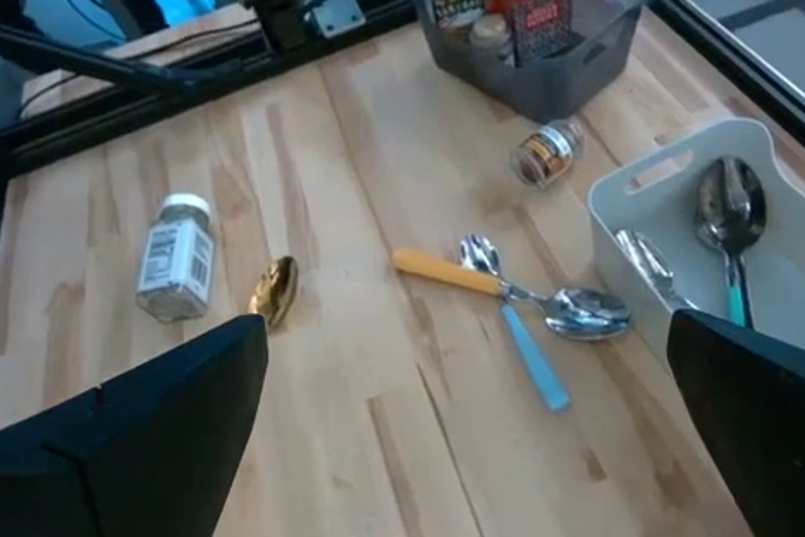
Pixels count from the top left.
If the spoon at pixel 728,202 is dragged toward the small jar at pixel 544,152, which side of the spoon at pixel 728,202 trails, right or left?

Right

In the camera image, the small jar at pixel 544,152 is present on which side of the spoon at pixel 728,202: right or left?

Left

